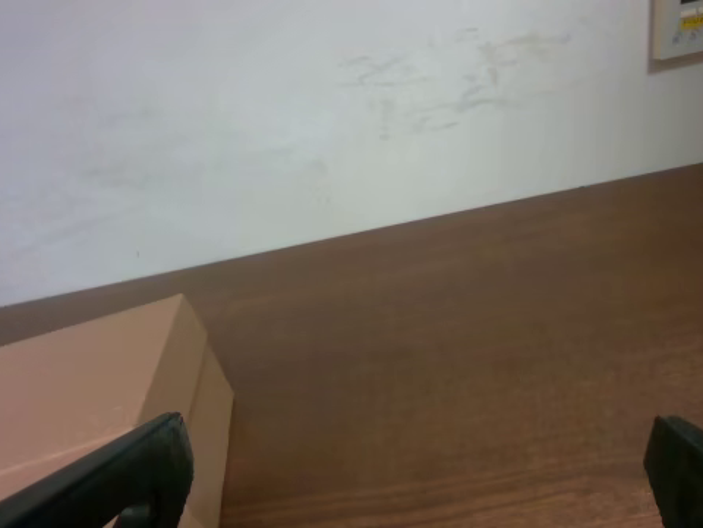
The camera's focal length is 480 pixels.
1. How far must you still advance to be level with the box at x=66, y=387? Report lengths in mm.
approximately 137 millimeters
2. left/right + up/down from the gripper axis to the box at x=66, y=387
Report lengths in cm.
left by 20.0 centimeters; down by 10.2 centimeters
